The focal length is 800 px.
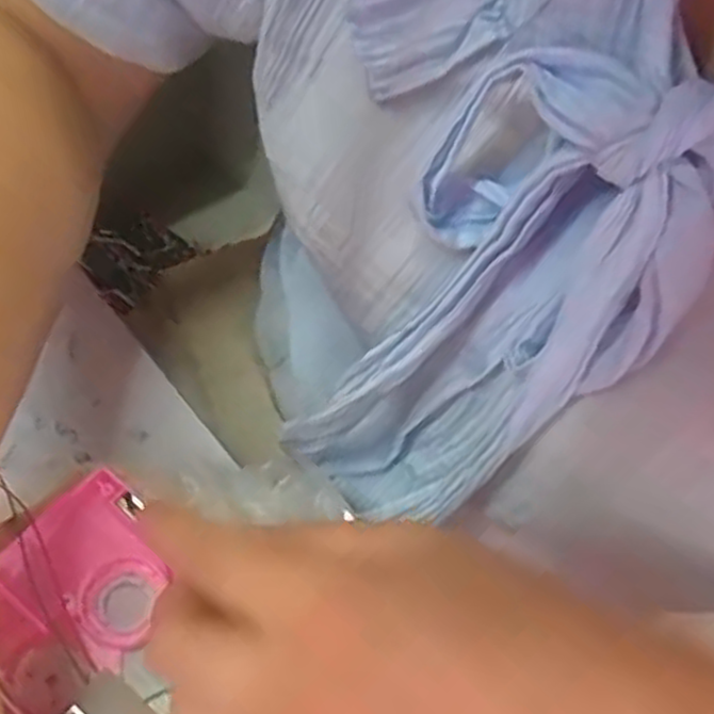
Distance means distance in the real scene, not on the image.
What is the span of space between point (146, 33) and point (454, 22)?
116 mm

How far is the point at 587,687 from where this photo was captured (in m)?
0.195

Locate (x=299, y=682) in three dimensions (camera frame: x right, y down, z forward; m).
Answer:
(-0.014, 0.079, 0.186)

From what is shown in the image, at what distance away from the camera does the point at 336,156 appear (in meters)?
0.262

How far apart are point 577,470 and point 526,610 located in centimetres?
5.9

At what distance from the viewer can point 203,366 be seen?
16.18 inches

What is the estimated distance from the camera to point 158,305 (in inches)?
17.16

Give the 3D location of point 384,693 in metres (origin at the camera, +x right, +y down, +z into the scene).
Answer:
(0.005, 0.080, 0.187)

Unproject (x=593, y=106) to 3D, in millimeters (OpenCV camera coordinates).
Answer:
(52, -56, 197)

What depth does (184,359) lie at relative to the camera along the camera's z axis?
0.410 meters

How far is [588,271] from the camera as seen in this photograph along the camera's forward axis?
0.208 m

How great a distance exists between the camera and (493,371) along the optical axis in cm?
24.8

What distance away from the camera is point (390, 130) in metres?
0.243

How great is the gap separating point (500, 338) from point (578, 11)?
3.44 inches

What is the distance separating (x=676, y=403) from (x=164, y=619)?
5.93 inches

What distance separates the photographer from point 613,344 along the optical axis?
8.66 inches

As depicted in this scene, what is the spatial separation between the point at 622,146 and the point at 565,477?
103mm

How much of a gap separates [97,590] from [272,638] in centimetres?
10.1
